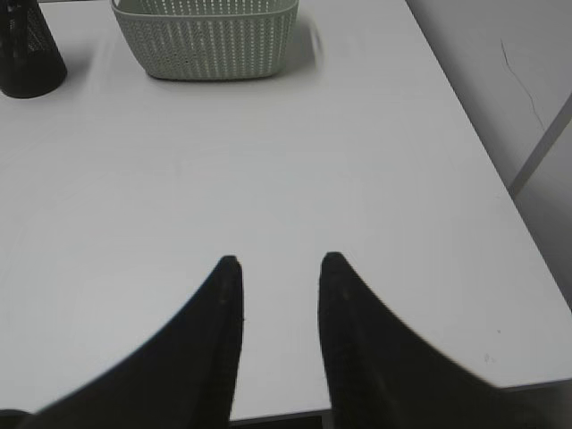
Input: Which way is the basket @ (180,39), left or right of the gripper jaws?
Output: left
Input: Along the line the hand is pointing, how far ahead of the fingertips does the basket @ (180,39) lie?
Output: around 0.40 m
